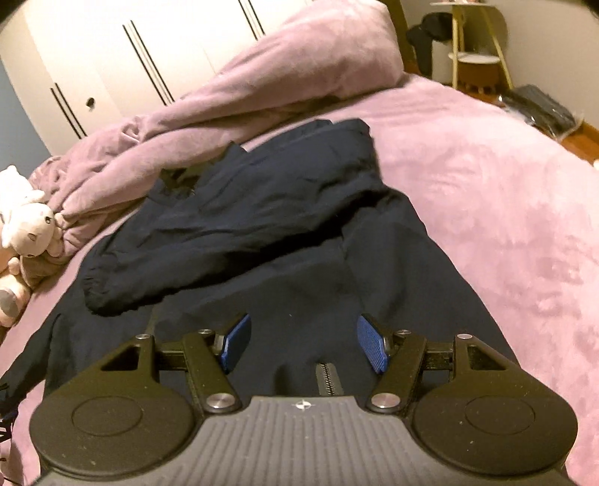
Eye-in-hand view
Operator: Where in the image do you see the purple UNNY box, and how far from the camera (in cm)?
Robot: I don't see the purple UNNY box anywhere in the frame.
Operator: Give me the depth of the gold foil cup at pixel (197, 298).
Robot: This photo doesn't show any gold foil cup.
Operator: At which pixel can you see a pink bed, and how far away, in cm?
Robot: (486, 209), 22.2 centimeters
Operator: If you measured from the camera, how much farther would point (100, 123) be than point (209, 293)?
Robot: ~131.3 centimeters.
